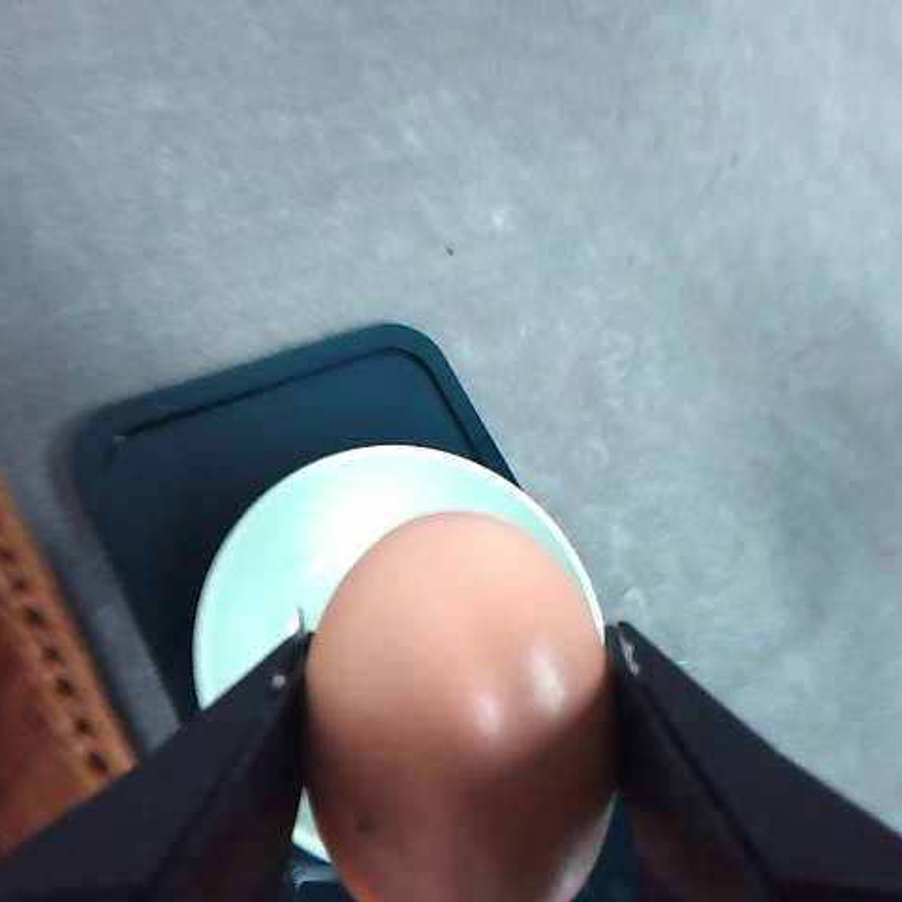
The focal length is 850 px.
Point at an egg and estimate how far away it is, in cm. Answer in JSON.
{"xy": [463, 760], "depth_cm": 9.5}
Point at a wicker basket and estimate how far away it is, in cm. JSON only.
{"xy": [36, 746], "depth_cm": 23.9}
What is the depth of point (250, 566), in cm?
28.3
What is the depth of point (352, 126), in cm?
45.1
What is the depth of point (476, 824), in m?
0.094
